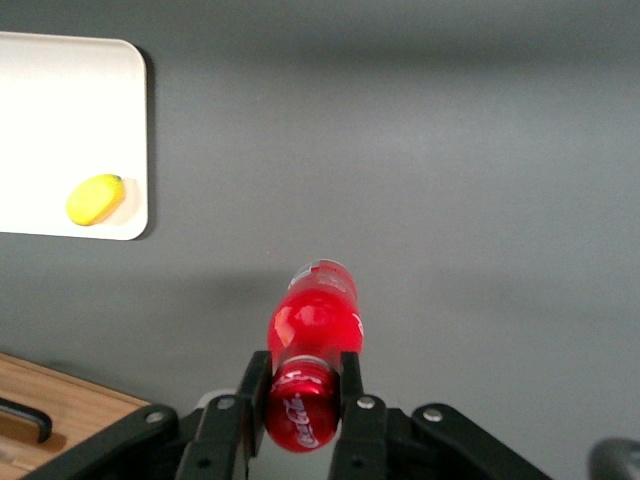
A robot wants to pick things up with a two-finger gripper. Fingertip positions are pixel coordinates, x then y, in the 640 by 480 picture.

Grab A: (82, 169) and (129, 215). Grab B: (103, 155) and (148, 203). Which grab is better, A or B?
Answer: A

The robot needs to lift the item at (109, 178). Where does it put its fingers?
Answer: [[81, 172], [123, 222]]

